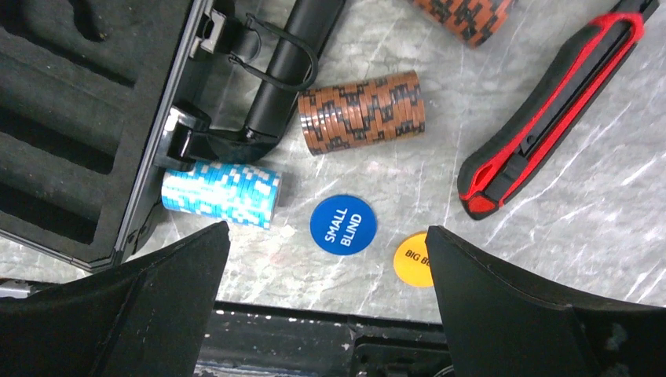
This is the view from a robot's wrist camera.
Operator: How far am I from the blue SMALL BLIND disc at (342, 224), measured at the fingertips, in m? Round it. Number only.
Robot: 0.10
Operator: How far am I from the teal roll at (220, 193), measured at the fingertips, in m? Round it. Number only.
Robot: 0.09
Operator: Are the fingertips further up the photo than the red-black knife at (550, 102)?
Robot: no
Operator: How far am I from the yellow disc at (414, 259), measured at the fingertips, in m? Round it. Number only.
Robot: 0.13
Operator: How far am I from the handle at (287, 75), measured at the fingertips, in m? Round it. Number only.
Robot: 0.10
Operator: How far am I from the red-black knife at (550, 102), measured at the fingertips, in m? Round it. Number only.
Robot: 0.16
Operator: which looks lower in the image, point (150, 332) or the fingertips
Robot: point (150, 332)
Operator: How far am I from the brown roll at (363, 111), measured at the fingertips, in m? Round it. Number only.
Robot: 0.07
